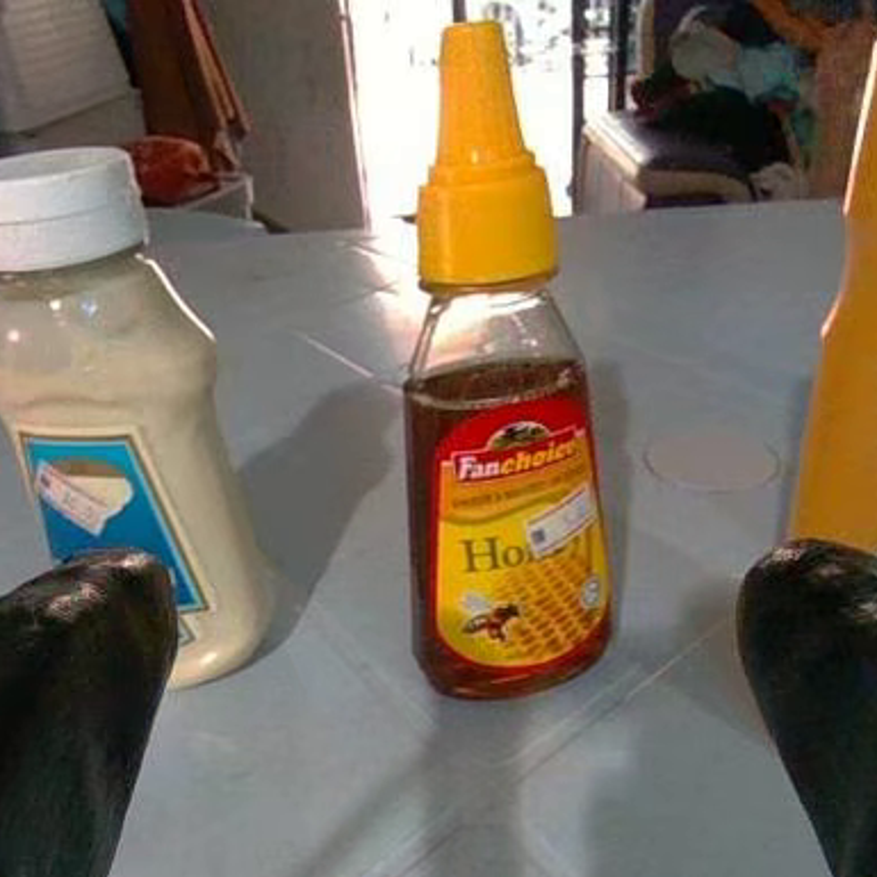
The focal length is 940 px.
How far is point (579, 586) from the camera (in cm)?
24.3
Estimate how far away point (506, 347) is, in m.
0.214
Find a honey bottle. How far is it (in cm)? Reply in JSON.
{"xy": [511, 513], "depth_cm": 22.7}
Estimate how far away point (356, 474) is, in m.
0.379
